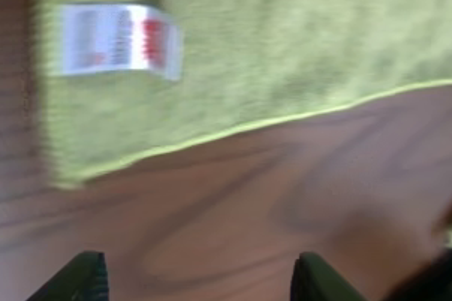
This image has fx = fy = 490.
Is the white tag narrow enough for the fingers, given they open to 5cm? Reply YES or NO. YES
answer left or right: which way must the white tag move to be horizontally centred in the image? right
